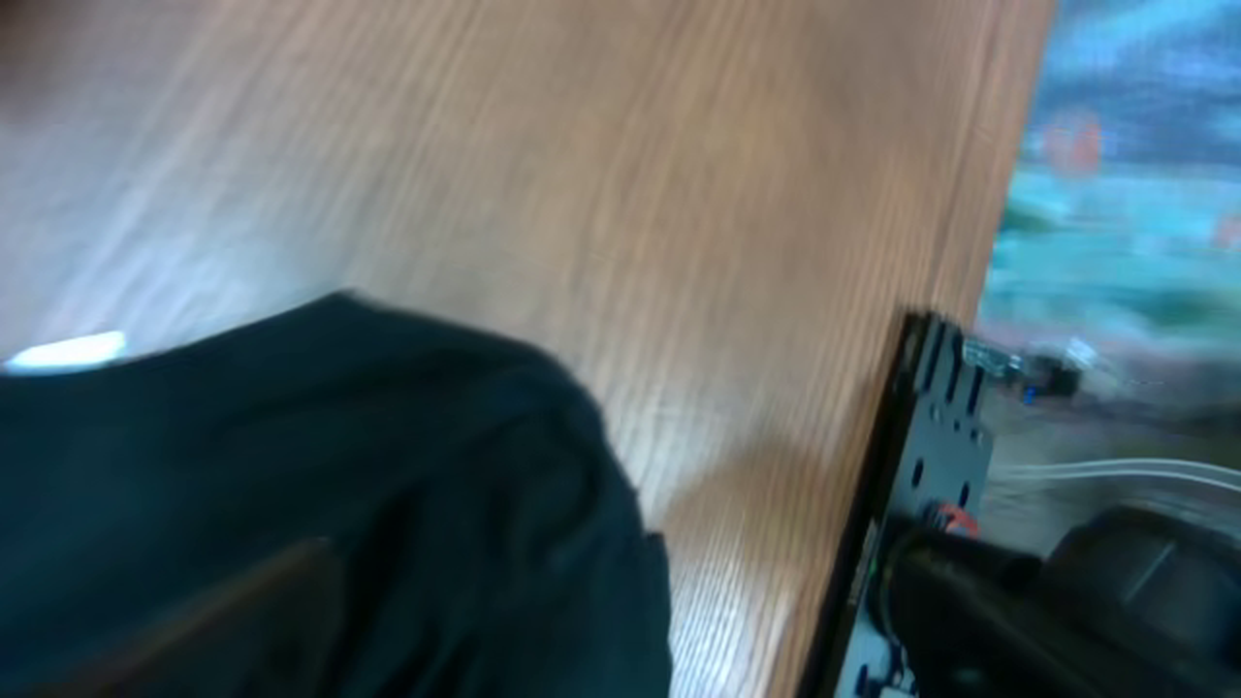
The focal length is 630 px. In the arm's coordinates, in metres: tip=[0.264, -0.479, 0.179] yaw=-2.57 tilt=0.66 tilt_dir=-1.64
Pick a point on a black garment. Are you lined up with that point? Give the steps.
Black garment: at (373, 433)
Spot straight below the gripper: (434, 456)
Gap right in the image ≈ -0.024 m
Gap up in the image ≈ 0.009 m
Image right, in the arm's axes = (cos(yaw), sin(yaw)) = (cos(-2.57), sin(-2.57)) = (-0.841, -0.541)
Image up, in the arm's axes = (-sin(yaw), cos(yaw)) = (0.541, -0.841)
Move = gap right · image right + gap up · image up = -0.024 · (-0.841, -0.541) + 0.009 · (0.541, -0.841) = (0.025, 0.005) m
Goal = tip + move = (0.264, -0.479) + (0.025, 0.005) = (0.289, -0.474) m
Distance to move = √(0.025² + 0.005²) = 0.025 m
Lined up (within 0.02 m)? 0.025 ≥ 0.02, so no
